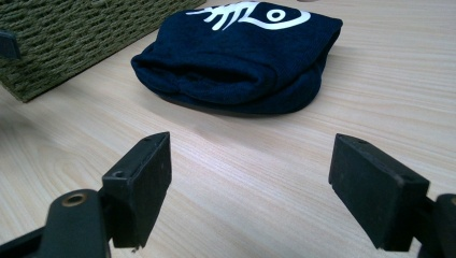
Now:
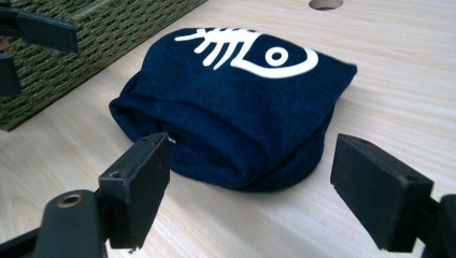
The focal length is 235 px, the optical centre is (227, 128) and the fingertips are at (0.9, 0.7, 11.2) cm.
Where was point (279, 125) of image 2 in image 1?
[284, 57]
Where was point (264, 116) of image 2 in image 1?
[271, 50]
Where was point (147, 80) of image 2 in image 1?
[163, 43]
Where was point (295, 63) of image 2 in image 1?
[292, 18]
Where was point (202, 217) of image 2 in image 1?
[220, 140]
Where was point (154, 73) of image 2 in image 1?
[169, 37]
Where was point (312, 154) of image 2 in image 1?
[312, 79]
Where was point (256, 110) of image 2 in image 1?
[264, 46]
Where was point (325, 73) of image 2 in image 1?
[317, 23]
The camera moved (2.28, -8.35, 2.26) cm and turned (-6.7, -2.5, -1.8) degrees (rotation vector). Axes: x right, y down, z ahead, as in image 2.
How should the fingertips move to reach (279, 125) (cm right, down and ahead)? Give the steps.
In image 1: (284, 57)
Lens distortion: small
With the camera's turn undone = (284, 57) rotated by (6.7, 2.5, 1.8) degrees = (301, 27)
Shift in y = 27 - 125 = -98 px
Pixels from centre = 27 - 128 = -101 px
Depth = (focal length · move down - pixels from centre · move ahead) / shift = (235 · (-8.35) - (-101) · 2.26) / (-98) = (-1962.25 - (-228.26)) / (-98) = -1733.99 / (-98) = 17.7 cm
Right of the camera = (x - centre x) · depth / focal length = (279 - 227) · 17.7 / 235 = 3.9 cm
Down from the camera = (y - centre y) · depth / focal length = (125 - 128) · 17.7 / 235 = -0.2 cm
Offset = (right, down, depth) - fingertips = (3.9, -0.2, 17.7) - (0.9, 0.7, 11.2) = (3.0, -0.9, 6.5) cm
Between the fingers? no
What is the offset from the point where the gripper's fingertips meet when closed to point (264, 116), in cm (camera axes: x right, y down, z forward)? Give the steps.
In image 1: (271, 50)
Lens distortion: small
With the camera's turn undone = (271, 50) rotated by (6.7, 2.5, 1.8) degrees = (287, 19)
Shift in y = 19 - 116 = -97 px
Pixels from centre = 19 - 128 = -109 px
Depth = (focal length · move down - pixels from centre · move ahead) / shift = (235 · (-8.35) - (-109) · 2.26) / (-97) = (-1962.25 - (-246.34)) / (-97) = -1715.91 / (-97) = 17.7 cm
Right of the camera = (x - centre x) · depth / focal length = (264 - 227) · 17.7 / 235 = 2.8 cm
Down from the camera = (y - centre y) · depth / focal length = (116 - 128) · 17.7 / 235 = -0.9 cm
Offset = (right, down, depth) - fingertips = (2.8, -0.9, 17.7) - (0.9, 0.7, 11.2) = (1.9, -1.6, 6.5) cm
Between the fingers? no
